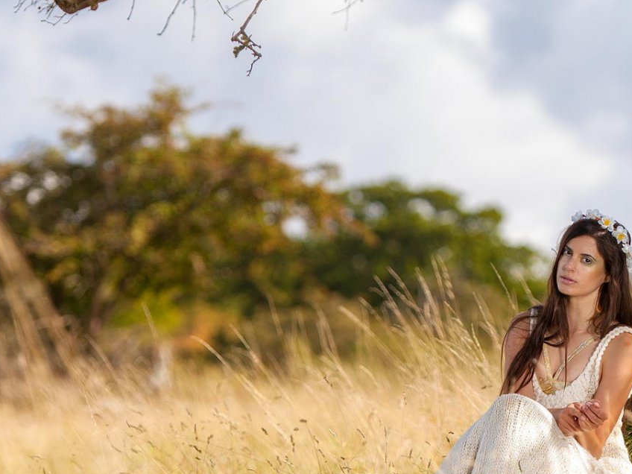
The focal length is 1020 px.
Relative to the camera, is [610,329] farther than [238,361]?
No

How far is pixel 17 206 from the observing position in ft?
48.7

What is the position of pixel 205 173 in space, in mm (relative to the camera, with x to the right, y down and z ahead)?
(-1595, -913, 14884)

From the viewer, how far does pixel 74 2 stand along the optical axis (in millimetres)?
3612

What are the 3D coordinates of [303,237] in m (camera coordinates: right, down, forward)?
(-0.40, 0.03, 33.76)

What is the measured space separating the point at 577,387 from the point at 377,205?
33.6 metres

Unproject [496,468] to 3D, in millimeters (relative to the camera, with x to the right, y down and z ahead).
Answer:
(605, 775, 3388)

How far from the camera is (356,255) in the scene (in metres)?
34.5

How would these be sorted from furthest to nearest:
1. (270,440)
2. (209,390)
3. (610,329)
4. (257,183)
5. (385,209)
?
(385,209) → (257,183) → (209,390) → (270,440) → (610,329)

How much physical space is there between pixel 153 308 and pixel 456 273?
47.7 ft

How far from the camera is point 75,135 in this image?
50.0 ft

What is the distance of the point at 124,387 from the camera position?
5.54 meters

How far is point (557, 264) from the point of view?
424 cm

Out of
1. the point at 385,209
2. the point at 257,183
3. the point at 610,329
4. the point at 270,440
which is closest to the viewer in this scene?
the point at 610,329

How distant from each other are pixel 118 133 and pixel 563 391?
39.3 ft

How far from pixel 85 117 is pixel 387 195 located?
75.2ft

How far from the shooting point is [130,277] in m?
15.5

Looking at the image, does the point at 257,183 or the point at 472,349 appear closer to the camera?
the point at 472,349

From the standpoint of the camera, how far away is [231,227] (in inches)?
588

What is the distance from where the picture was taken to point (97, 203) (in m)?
15.1

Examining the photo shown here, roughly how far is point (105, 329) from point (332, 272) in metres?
17.7

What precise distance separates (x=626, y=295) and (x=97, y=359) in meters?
8.50

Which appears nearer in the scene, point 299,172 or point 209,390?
point 209,390
